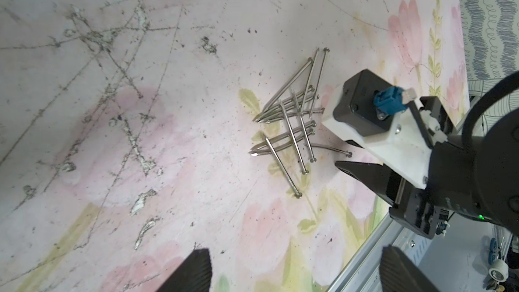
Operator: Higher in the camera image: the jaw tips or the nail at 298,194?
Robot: The nail at 298,194 is higher in the camera image.
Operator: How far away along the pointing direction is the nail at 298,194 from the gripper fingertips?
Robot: The nail at 298,194 is 12.6 centimeters ahead.
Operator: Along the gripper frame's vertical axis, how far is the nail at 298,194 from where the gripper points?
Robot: Move the gripper 8.2 centimeters down.
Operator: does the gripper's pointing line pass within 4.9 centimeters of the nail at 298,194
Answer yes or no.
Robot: no
